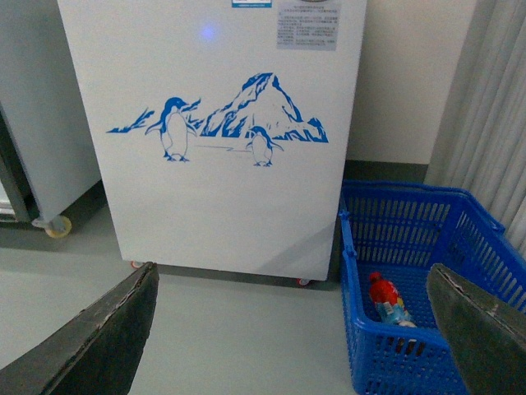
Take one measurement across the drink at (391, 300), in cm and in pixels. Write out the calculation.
Actual span: about 6.2 cm
Endpoints: (376, 308), (400, 296)
Span in the image = sqrt((400 - 376)^2 + (308 - 296)^2) = 27 px
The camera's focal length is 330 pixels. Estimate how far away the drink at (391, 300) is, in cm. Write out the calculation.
Distance from the camera = focal length * actual span / span in the image = 330 * 6.2 / 27 = 75.8 cm
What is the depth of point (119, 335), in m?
0.08
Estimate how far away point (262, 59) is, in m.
0.55
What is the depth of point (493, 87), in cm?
76.4
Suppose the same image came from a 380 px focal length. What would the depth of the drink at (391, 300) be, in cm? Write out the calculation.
Distance from the camera = focal length * actual span / span in the image = 380 * 6.2 / 27 = 87.3 cm
